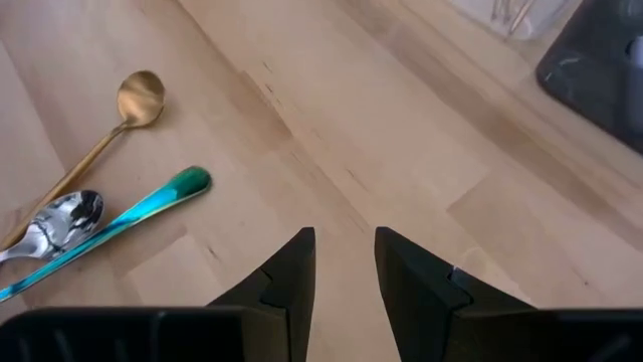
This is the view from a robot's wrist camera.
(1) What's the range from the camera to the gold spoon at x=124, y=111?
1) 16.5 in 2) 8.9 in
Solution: 2) 8.9 in
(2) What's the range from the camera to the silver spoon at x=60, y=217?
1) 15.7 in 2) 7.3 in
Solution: 2) 7.3 in
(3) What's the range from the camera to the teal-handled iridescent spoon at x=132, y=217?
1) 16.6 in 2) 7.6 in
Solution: 2) 7.6 in
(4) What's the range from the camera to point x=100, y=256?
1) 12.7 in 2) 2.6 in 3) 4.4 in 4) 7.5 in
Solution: 4) 7.5 in
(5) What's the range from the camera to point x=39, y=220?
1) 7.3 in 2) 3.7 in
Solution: 1) 7.3 in
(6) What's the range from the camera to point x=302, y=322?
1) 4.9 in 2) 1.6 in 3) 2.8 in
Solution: 3) 2.8 in
